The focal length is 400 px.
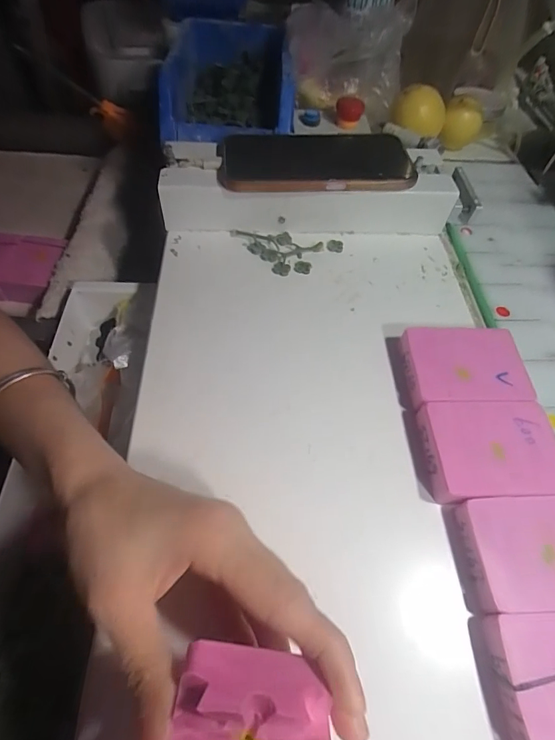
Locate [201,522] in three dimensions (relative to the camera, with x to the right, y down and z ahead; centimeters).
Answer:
(-3.2, 6.3, 17.3)

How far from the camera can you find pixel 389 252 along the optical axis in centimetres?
35.6

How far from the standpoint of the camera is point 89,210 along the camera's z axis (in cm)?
45.4

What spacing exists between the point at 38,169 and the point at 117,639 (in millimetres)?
654

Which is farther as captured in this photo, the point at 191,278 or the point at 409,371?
the point at 191,278

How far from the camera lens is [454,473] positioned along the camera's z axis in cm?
23.6

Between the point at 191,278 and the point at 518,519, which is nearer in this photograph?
the point at 518,519

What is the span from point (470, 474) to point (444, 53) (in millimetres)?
455

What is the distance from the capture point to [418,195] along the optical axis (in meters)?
0.336

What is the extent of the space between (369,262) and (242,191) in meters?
0.123

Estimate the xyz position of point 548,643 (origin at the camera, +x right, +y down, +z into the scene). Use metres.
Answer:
(0.128, 0.128, 0.199)

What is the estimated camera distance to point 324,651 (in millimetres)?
147

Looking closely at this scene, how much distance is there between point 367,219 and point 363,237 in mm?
17

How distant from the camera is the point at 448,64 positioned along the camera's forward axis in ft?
1.428

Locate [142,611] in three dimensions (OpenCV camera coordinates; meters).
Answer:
(-0.051, 0.091, 0.159)

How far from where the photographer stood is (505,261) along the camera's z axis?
34.9 centimetres

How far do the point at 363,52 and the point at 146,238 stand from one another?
0.302 meters

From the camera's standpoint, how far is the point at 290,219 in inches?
13.79

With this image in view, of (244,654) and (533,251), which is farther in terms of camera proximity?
(533,251)

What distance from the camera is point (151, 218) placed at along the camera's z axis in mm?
479

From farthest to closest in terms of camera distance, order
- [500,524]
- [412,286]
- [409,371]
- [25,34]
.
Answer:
[25,34] → [412,286] → [409,371] → [500,524]

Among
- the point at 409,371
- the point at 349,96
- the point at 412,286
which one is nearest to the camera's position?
the point at 409,371

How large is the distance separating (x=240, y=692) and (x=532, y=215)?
17.01 inches
